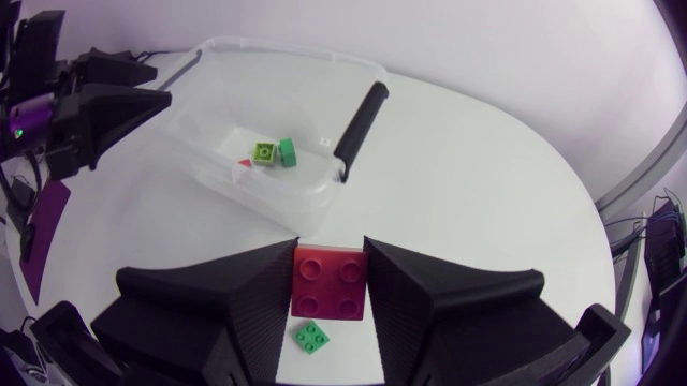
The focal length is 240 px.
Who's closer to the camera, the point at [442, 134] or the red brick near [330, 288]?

the red brick near [330, 288]

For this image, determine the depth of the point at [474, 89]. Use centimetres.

50.9 centimetres

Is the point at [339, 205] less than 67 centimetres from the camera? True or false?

true

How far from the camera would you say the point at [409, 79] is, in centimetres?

52.9 centimetres

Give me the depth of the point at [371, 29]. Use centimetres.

47.1 centimetres

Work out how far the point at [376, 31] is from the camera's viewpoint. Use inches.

18.6 inches

